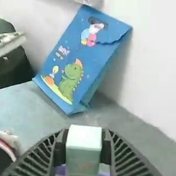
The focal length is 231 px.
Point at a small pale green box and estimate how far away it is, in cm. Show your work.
Pixel: (83, 154)
Edges: (65, 168), (99, 170)
Size in pixels = √((99 − 65)² + (170 − 168)²) = 34 px
Real size ≈ 1.8 cm
Distance = focal length × real size / size in pixels = 231 × 1.8 / 34 = 12.2 cm
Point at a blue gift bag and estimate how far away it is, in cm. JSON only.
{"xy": [80, 61], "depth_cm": 61.1}
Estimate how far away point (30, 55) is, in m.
0.95
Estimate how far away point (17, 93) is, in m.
0.64
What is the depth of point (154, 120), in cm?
57.3
